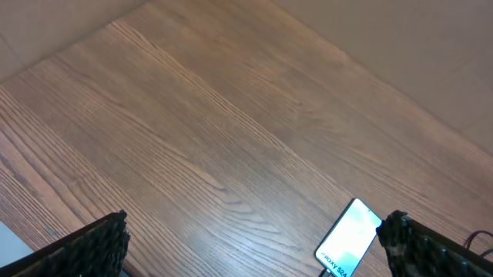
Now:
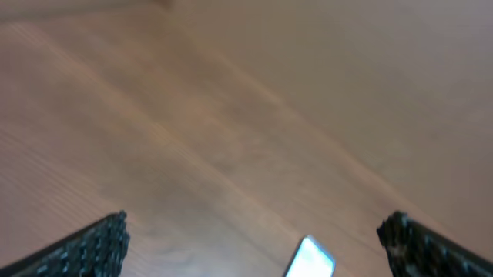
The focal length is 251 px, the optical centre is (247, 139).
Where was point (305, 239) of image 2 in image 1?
[355, 200]
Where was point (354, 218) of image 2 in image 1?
[415, 180]
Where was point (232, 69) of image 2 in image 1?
[295, 28]
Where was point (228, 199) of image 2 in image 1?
[286, 162]
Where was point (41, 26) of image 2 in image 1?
[131, 20]
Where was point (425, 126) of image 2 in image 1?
out of view
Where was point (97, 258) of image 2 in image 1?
on the gripper
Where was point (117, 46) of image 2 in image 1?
[188, 25]
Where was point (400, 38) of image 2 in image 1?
out of view
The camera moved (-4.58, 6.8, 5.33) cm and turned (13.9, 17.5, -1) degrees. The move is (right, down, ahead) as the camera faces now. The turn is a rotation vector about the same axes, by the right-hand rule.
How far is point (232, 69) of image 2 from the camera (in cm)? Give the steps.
In image 1: (295, 28)
Lens distortion: small
Corrected for the turn = (295, 28) rotated by (-13.9, -17.5, 1) degrees = (218, 96)
Disparity in y = 96 - 69 = 27 px
Pixels from centre = 96 - 139 = -43 px
Depth = (focal length * move down - pixels from centre * move ahead) / disparity = (251 * 6.8 - (-43) * 5.33) / 27 = (1706.8 - (-229.19)) / 27 = 1935.99 / 27 = 71.7 cm
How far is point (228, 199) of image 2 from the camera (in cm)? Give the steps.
In image 1: (286, 162)
Lens distortion: small
Corrected for the turn = (286, 162) rotated by (-13.9, -17.5, 1) degrees = (207, 227)
Disparity in y = 227 - 199 = 28 px
Pixels from centre = 227 - 139 = 88 px
Depth = (focal length * move down - pixels from centre * move ahead) / disparity = (251 * 6.8 - 88 * 5.33) / 28 = (1706.8 - 469.04) / 28 = 1237.76 / 28 = 44.2 cm
